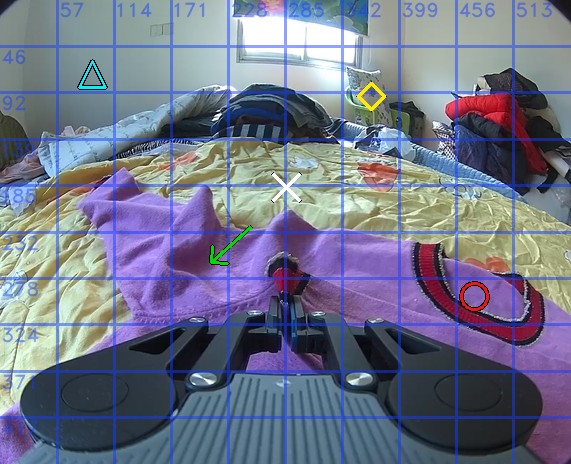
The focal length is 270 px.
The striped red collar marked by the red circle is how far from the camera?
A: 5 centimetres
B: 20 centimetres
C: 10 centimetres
B
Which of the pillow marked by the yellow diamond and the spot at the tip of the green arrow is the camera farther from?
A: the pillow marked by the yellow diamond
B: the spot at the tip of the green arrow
A
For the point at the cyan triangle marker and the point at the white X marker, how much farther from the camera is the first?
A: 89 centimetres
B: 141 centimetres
A
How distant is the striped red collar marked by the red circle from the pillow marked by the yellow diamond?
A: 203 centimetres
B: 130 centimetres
A
